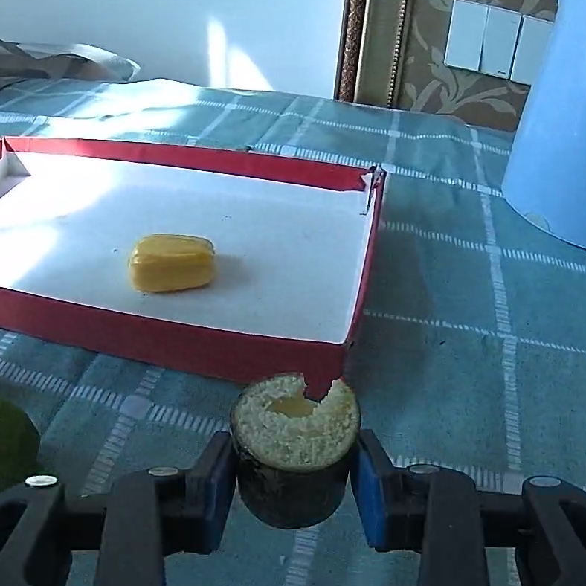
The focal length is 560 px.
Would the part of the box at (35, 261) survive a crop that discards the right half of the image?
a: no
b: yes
b

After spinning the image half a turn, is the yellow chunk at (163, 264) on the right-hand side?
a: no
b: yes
b

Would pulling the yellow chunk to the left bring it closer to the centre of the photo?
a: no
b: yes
a

